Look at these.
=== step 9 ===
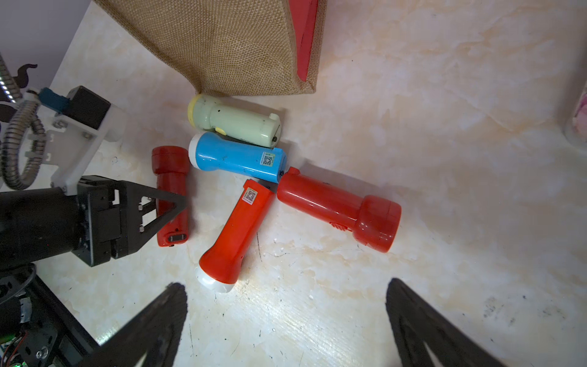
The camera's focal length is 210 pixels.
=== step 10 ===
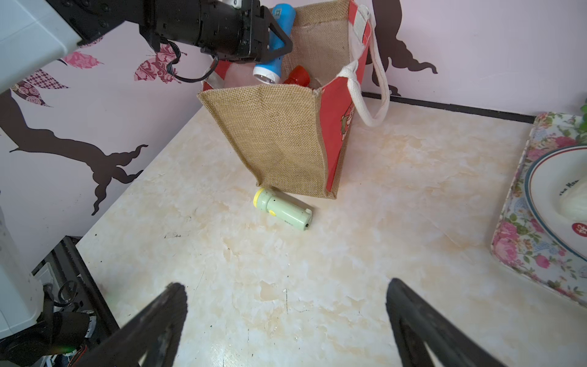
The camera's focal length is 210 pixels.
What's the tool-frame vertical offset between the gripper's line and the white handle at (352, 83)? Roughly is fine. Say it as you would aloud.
up by seven centimetres
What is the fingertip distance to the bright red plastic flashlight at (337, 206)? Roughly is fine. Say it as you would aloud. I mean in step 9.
twelve centimetres
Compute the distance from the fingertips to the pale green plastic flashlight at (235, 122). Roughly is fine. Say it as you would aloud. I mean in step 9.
twenty-one centimetres
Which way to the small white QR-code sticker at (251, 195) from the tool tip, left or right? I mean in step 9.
left
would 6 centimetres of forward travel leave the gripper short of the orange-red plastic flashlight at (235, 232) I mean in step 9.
yes
